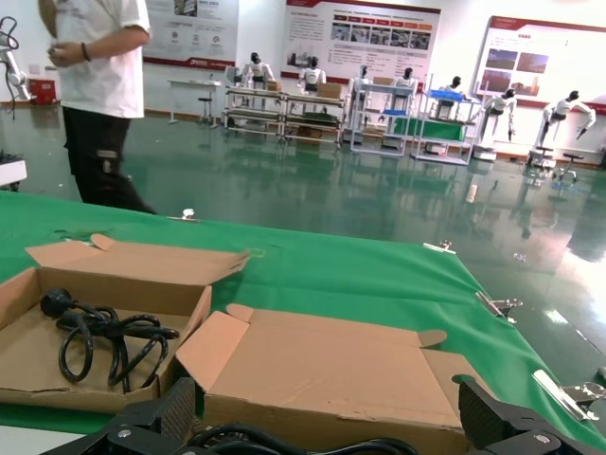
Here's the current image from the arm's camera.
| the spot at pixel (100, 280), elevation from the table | 4.0 cm |
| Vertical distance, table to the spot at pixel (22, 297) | 2.4 cm |
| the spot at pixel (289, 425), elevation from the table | 3.2 cm |
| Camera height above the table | 30.5 cm |
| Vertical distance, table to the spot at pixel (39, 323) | 0.0 cm |
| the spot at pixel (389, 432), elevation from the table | 3.7 cm |
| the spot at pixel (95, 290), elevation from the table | 2.5 cm |
